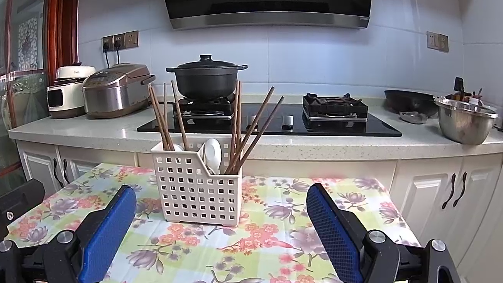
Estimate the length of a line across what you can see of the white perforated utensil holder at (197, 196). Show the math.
Real size ≈ 16.1 cm
Edges: (196, 136), (196, 222)
Apparent size = 222 - 136 = 86 px
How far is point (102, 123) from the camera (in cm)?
83.3
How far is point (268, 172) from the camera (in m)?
0.582
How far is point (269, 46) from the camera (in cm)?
105.4
